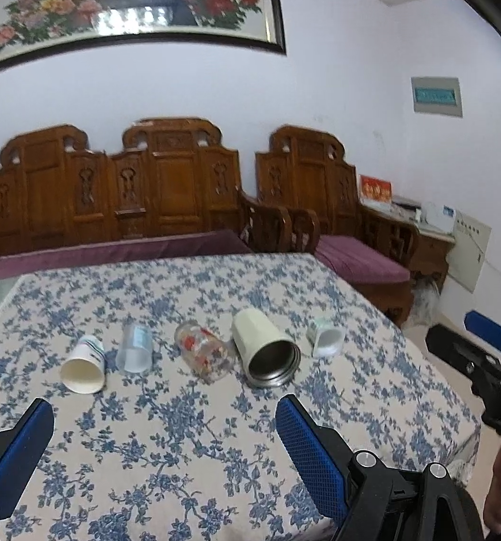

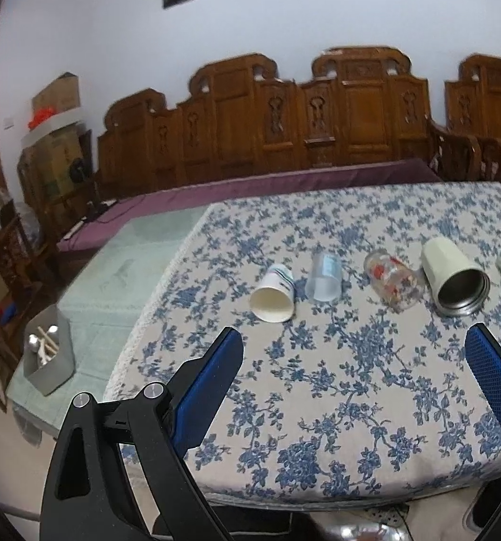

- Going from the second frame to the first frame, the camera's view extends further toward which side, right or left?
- right
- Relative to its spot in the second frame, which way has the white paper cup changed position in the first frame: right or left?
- left
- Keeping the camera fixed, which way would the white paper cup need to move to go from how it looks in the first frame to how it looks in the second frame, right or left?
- right
